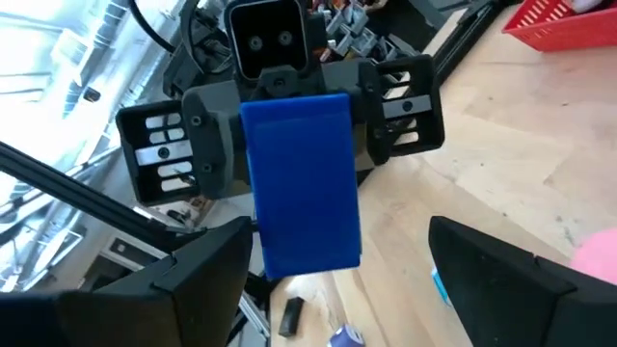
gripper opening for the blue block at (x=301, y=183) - 3.6cm
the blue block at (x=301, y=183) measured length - 6.3cm
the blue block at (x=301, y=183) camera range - 10.8cm
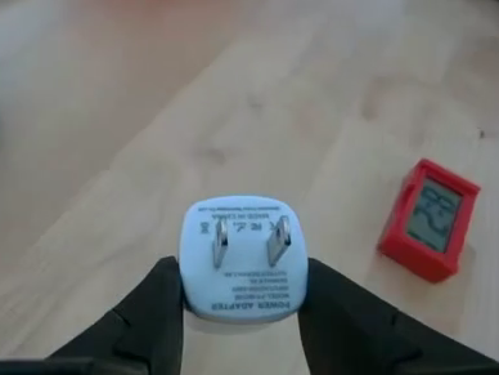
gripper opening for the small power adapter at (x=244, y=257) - 2.9cm
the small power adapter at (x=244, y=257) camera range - 9.4cm
